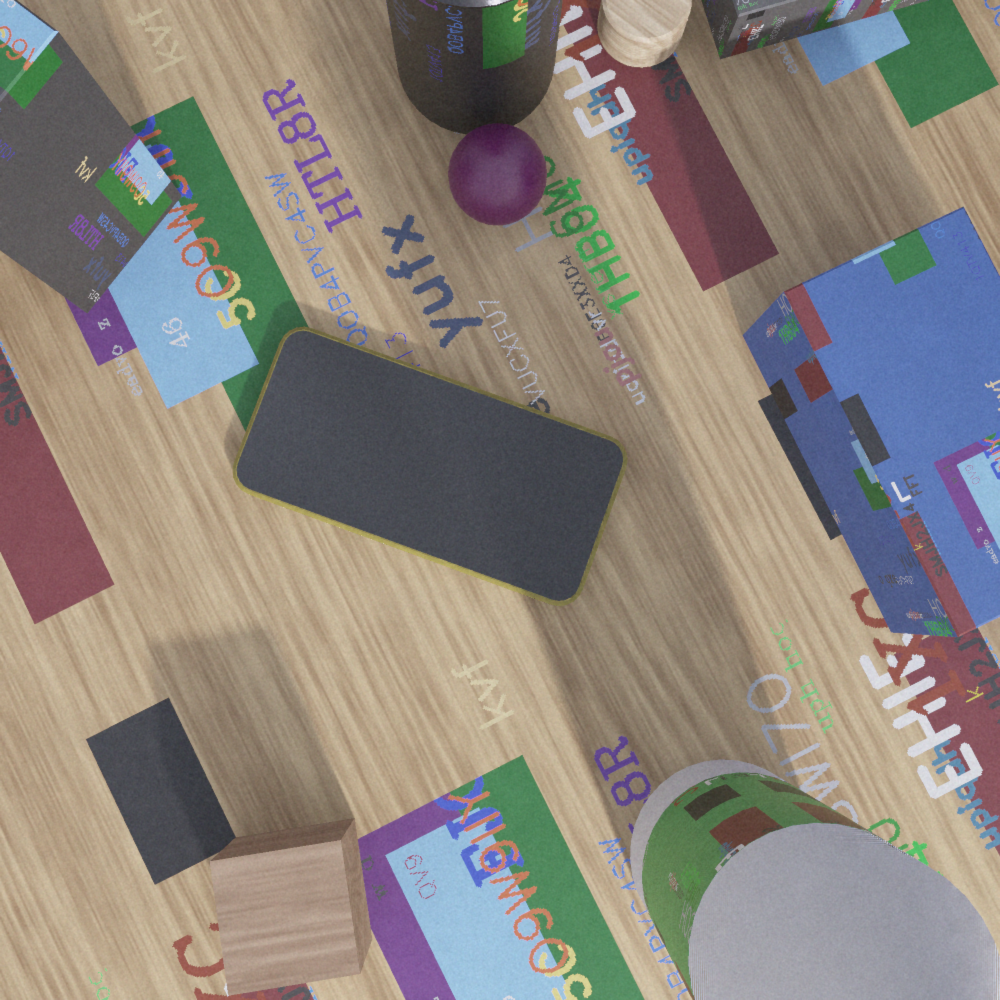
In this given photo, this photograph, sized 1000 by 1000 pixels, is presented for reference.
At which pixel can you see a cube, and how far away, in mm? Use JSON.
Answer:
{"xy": [291, 906], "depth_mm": 461}

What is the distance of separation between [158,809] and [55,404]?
17.0 cm

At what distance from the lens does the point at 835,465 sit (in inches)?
19.22

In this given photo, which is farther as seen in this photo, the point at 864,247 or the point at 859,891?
the point at 864,247

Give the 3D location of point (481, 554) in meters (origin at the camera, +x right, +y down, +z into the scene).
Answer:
(-0.007, 0.022, 0.512)

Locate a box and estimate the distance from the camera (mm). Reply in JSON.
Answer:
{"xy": [901, 417], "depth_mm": 450}

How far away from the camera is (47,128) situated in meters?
0.41

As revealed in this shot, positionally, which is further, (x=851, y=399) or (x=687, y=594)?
(x=687, y=594)

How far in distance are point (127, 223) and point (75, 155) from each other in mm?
70

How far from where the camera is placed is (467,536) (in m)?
0.51

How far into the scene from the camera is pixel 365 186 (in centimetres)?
53.3

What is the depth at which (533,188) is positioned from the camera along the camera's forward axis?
1.646ft

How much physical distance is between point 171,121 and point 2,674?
0.24 metres

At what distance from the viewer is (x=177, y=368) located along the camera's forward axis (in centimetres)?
52.6

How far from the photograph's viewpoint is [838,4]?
0.52 m

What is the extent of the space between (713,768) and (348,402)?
204 mm

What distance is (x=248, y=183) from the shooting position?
53.2 cm

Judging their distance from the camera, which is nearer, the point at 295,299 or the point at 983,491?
the point at 983,491

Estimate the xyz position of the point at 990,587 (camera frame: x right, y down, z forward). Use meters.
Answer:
(0.171, 0.031, 0.445)
